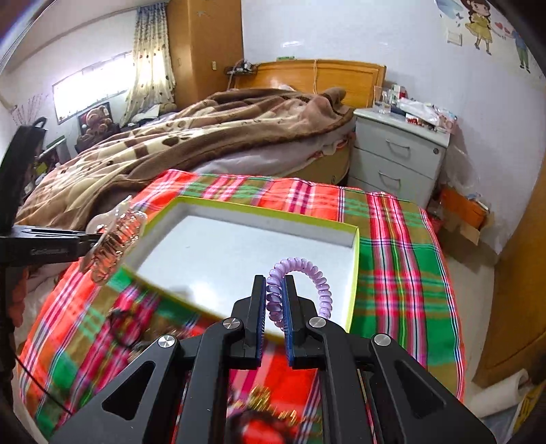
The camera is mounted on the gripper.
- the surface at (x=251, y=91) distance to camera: 1.186 m
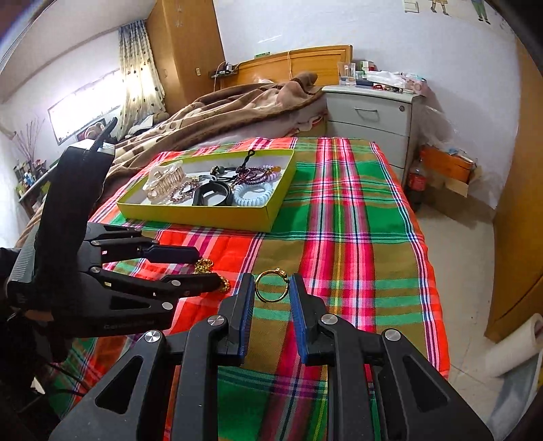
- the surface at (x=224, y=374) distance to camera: 0.117 m
